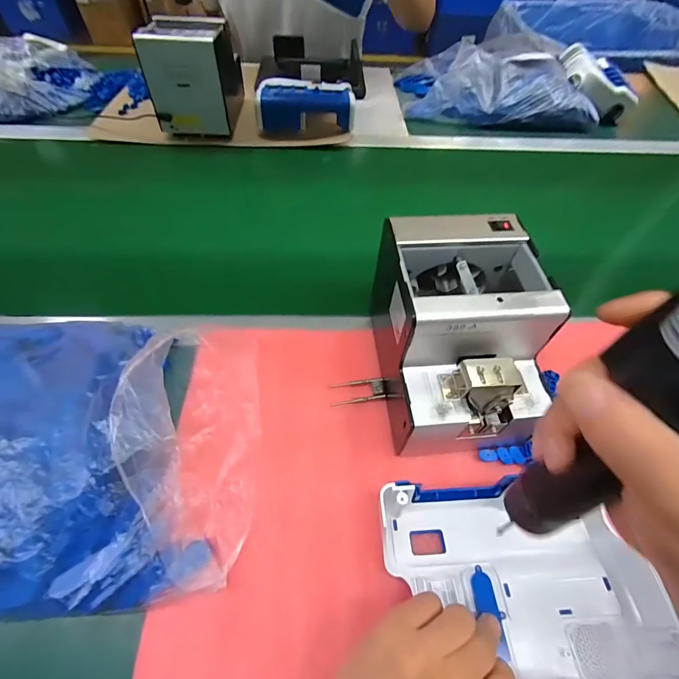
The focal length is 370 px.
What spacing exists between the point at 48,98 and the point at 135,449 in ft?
2.568

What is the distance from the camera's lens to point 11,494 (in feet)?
0.904

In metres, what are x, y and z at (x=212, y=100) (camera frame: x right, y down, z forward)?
(-0.215, -0.405, 0.626)

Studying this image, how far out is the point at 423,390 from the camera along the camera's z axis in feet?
1.011

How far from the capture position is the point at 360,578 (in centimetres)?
29.7

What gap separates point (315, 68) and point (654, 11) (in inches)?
50.94

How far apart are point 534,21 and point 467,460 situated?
153.8 centimetres

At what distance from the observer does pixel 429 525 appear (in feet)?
1.029

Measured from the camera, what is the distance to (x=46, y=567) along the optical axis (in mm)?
262

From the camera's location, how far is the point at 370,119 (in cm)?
77.9

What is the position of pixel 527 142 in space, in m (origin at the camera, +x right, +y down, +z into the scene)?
(0.393, -0.412, 0.774)

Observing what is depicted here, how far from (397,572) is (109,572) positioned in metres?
0.219

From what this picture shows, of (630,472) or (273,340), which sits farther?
(273,340)

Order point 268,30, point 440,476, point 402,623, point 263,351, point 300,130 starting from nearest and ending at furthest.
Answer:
point 402,623, point 440,476, point 263,351, point 300,130, point 268,30

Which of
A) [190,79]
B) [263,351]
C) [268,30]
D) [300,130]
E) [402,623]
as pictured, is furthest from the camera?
[268,30]

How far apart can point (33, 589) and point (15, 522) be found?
0.049 m

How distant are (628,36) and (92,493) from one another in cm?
193.4

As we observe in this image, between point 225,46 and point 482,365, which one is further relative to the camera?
point 225,46

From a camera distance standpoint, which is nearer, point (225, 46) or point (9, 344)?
point (9, 344)

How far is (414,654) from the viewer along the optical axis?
0.205m

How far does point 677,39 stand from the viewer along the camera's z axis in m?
1.154

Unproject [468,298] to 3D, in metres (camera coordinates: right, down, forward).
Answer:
(0.100, -0.031, 0.285)

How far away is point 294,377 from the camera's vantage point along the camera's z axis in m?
0.388
